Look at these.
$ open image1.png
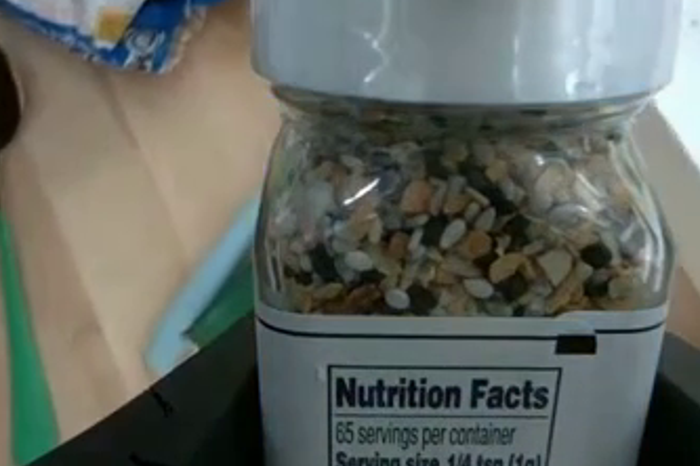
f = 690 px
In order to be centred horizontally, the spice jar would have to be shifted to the left.
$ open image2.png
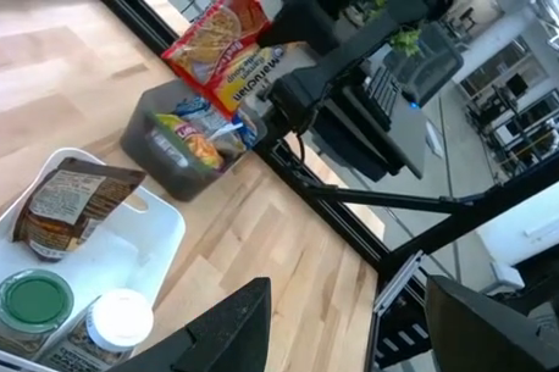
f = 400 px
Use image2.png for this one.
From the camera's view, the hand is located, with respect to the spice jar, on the right.
